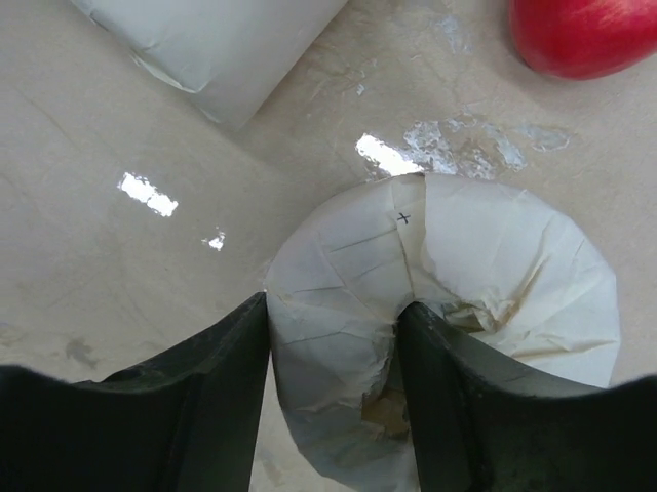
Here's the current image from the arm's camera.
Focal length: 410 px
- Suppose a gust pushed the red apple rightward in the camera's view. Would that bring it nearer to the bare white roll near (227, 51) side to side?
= no
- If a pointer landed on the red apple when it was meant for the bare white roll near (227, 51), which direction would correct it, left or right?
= left
